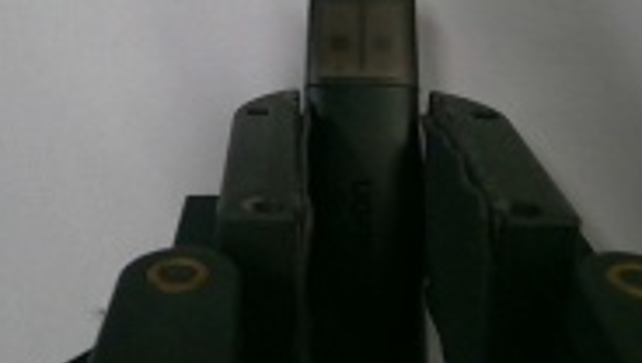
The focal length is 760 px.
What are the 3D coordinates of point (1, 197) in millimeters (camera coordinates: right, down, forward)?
(-50, 2, 117)

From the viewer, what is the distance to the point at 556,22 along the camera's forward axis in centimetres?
12.2

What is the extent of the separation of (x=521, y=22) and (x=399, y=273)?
0.181ft

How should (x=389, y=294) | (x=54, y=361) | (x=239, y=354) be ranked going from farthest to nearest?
(x=54, y=361)
(x=389, y=294)
(x=239, y=354)

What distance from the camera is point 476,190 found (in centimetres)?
7.5

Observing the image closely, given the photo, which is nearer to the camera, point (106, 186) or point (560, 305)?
point (560, 305)

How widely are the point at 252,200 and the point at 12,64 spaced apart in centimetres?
6.7

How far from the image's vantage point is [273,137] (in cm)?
8.4

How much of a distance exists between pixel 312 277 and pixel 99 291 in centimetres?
4.3

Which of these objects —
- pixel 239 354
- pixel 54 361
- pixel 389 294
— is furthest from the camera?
pixel 54 361

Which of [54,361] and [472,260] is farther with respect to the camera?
[54,361]

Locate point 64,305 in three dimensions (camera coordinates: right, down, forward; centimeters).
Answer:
(-3.8, 1.8, 11.4)

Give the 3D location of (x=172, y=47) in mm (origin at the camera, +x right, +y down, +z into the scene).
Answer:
(-24, -22, 120)

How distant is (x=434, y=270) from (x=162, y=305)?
0.112ft

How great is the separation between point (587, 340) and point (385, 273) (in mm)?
27

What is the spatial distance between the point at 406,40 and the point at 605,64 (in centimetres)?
4.5

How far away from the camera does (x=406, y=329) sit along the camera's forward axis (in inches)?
3.47

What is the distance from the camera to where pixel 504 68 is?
0.12m

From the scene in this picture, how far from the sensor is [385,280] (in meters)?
0.09

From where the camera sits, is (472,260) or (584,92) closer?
(472,260)

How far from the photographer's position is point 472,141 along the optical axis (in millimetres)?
83

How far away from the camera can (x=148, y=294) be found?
6.5 cm

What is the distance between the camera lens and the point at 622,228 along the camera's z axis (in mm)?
117
